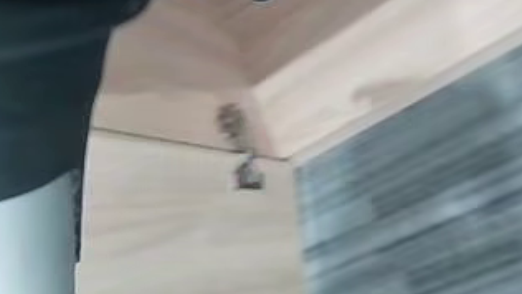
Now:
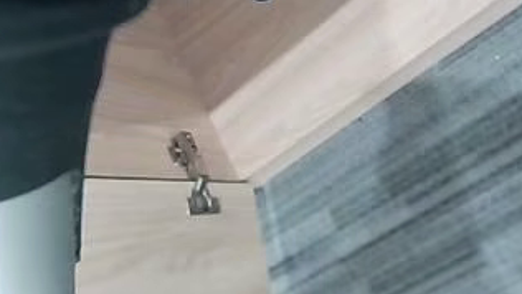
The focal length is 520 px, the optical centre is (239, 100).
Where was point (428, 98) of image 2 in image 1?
[488, 92]
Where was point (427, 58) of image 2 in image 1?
[493, 49]
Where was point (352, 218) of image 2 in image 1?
[394, 209]
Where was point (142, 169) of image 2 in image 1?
[188, 136]
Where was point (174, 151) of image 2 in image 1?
[223, 120]
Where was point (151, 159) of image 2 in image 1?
[197, 126]
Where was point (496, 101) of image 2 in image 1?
out of view
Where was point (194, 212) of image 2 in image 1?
[237, 186]
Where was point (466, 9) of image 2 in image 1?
out of view
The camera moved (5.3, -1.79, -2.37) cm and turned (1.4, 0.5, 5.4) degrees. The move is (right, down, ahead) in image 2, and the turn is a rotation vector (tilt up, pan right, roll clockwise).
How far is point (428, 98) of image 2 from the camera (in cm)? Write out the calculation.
Same point in image 1: (488, 92)
Lens distortion: small
With the camera's turn undone = (488, 92) rotated by (-1.4, -0.5, -5.4) degrees = (481, 82)
Parallax in x = 481 − 428 = 53 px
Pixels from centre = 481 − 239 = 242 px
Depth = (focal length × move right − pixels from centre × move ahead) ÷ parallax = (520 × 5.3 − 242 × (-2.37)) ÷ 53 = (2756 − (-573.54)) ÷ 53 = 3329.54 ÷ 53 = 62.8 cm
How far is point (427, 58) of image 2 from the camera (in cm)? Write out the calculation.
Same point in image 1: (493, 49)
Lens distortion: small
With the camera's turn undone = (493, 49) rotated by (-1.4, -0.5, -5.4) degrees = (481, 39)
Parallax in x = 481 − 427 = 54 px
Pixels from centre = 481 − 239 = 242 px
Depth = (focal length × move right − pixels from centre × move ahead) ÷ parallax = (520 × 5.3 − 242 × (-2.37)) ÷ 54 = (2756 − (-573.54)) ÷ 54 = 3329.54 ÷ 54 = 61.7 cm
